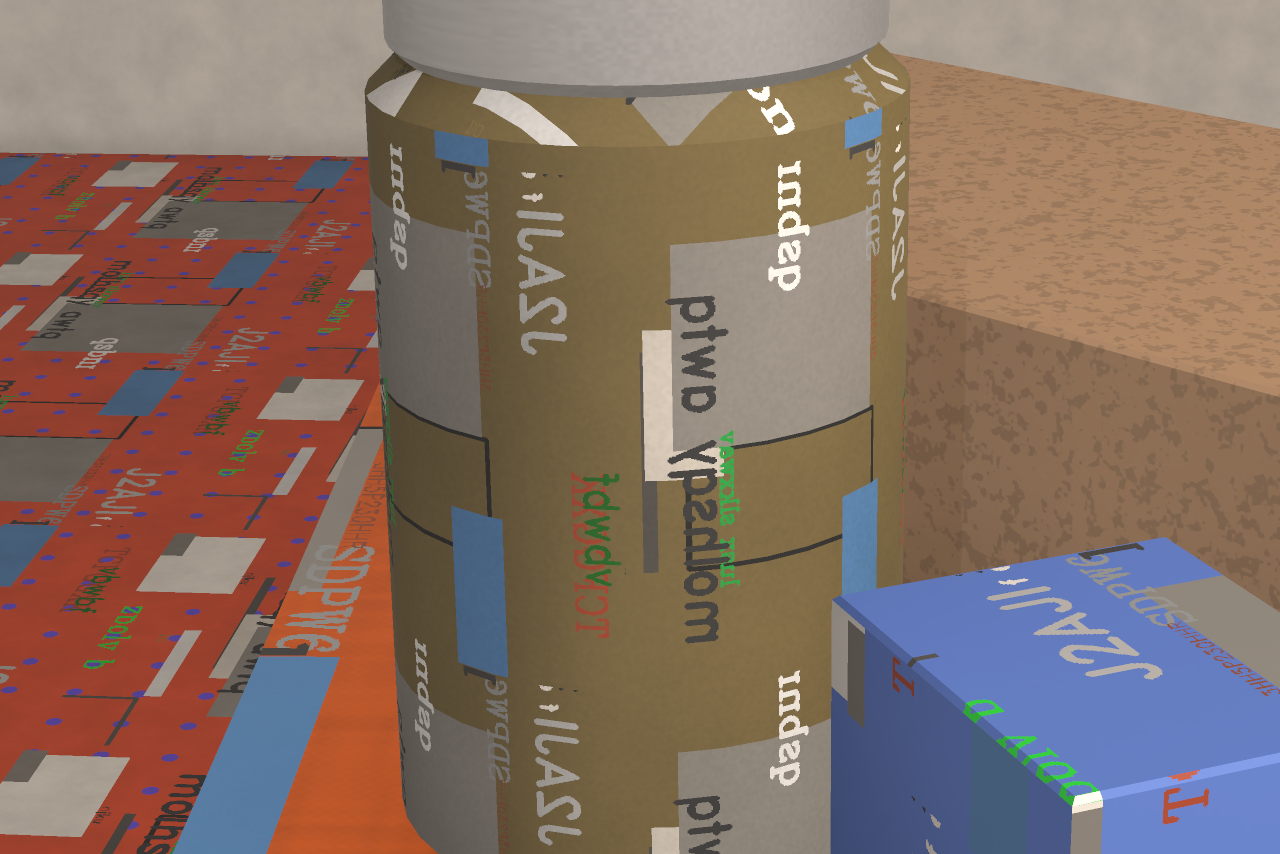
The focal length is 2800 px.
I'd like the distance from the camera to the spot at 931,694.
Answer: approx. 34.7 cm
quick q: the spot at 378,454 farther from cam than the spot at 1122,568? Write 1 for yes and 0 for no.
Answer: 1
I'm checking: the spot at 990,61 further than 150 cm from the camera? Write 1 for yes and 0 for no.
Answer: 1
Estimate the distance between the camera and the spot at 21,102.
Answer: approx. 345.1 cm
